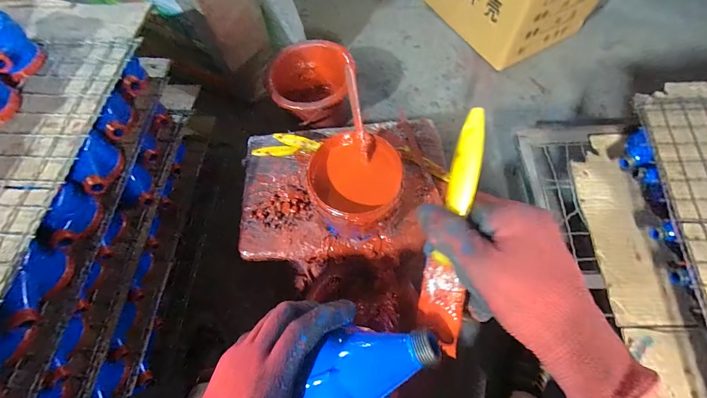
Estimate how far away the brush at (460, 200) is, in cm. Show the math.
Opposite edges: (475, 106), (441, 350)
Actual span parallel to the image plane ≈ 18.1 cm
Span in pixels = √((475 - 441)² + (350 - 106)²) = 246 px
Focal length ≈ 330 px
Depth = focal length × actual span / span in pixels = 330 × 18.1 / 246 = 24.3 cm
